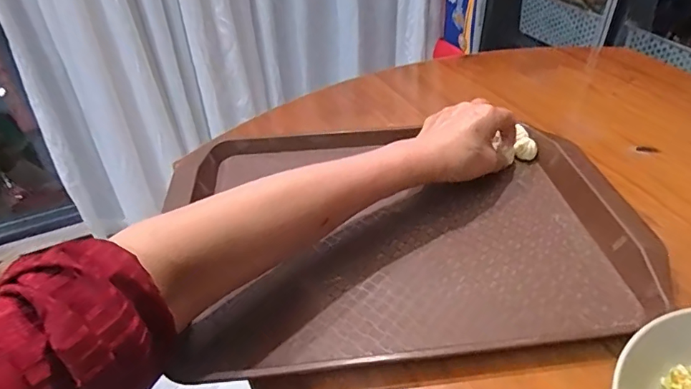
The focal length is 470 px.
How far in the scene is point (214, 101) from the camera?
4.940 feet

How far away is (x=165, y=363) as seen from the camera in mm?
291

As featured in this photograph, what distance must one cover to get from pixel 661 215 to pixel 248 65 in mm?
1283

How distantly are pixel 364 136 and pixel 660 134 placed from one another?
0.37 metres

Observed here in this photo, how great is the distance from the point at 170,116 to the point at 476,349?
141.7cm

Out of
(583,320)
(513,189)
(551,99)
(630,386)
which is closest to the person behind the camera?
(630,386)

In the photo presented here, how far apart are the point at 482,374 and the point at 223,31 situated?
1.31 meters

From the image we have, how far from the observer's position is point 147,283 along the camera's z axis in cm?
26.3

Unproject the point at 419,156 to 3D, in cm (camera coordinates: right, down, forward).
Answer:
(6.4, -3.3, 40.8)

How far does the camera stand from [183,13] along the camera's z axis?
1.38 m

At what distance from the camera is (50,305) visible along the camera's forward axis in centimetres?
22.3

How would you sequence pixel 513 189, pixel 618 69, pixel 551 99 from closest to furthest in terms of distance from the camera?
pixel 513 189 < pixel 551 99 < pixel 618 69

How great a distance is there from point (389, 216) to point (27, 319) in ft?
0.99

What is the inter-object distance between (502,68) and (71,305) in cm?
65.7

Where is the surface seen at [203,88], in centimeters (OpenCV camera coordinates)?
(-44.3, -33.1, 150.4)

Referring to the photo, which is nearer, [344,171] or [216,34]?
[344,171]

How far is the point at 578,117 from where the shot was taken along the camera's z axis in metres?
0.62

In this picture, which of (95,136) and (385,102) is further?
(95,136)

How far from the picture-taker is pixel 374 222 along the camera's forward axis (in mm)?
448

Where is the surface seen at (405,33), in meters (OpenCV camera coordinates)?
(0.221, -0.588, 1.732)

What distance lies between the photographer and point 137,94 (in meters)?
1.49

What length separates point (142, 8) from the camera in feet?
4.53

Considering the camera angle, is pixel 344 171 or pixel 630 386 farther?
pixel 344 171
